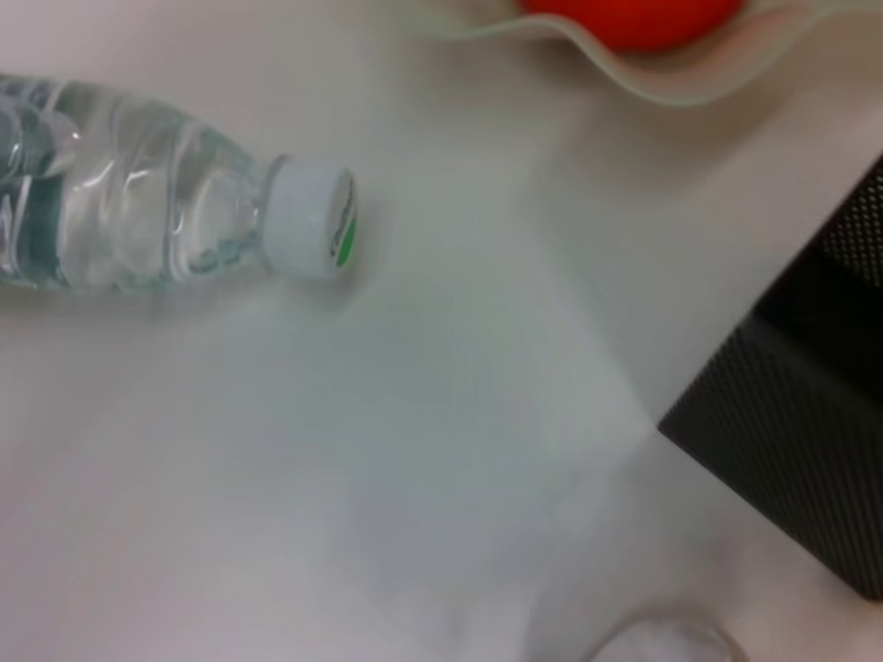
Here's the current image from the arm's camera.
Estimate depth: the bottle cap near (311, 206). ~0.223 meters
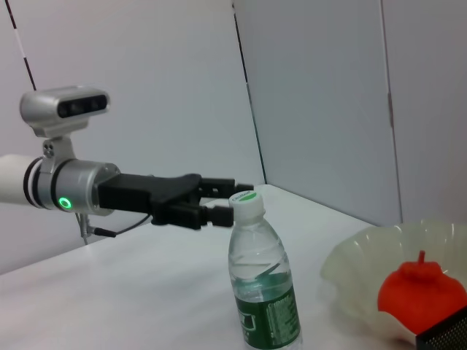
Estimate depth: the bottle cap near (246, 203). ~0.404 meters
